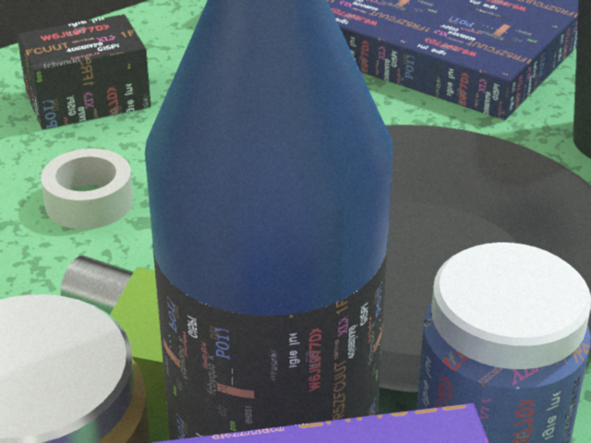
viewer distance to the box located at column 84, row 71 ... 0.711 meters.
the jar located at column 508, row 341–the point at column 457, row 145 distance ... 0.269 meters.
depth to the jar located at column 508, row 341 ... 0.420 meters.
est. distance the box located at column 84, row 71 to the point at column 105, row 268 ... 0.170 meters.
